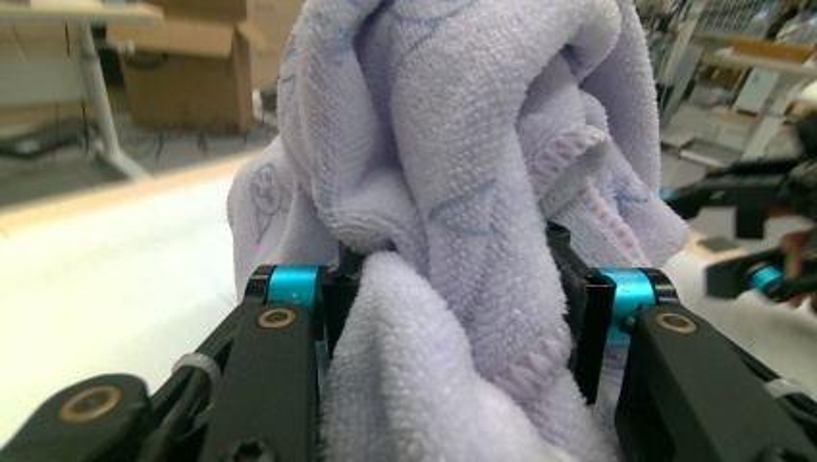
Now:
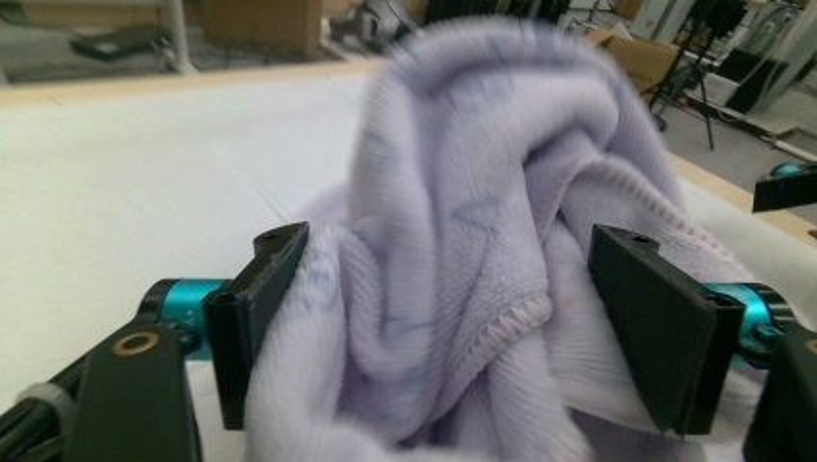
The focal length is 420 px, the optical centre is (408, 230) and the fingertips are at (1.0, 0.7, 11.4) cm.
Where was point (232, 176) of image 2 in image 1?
[193, 281]
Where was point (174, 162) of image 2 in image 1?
[140, 279]
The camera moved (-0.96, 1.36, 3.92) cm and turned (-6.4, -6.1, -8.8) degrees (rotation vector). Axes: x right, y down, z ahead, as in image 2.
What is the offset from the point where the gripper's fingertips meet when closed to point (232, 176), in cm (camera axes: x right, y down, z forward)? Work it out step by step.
In image 1: (193, 281)
Lens distortion: small
Corrected for the turn = (193, 281) rotated by (6.4, 6.1, 8.8) degrees = (246, 204)
Shift in y = 204 − 176 = 28 px
Pixels from centre = 204 − 230 = -26 px
Depth = (focal length × move down − pixels from centre × move ahead) ÷ shift = (420 × 1.36 − (-26) × 3.92) ÷ 28 = (571.2 − (-101.92)) ÷ 28 = 673.12 ÷ 28 = 24.0 cm
Right of the camera ≈ -10.2 cm
Down from the camera ≈ -3.2 cm
Offset = (right, down, depth) − fingertips = (-10.2, -3.2, 24.0) − (1.0, 0.7, 11.4) = (-11.2, -3.9, 12.6) cm
Would closing now pinch that exact spot? no
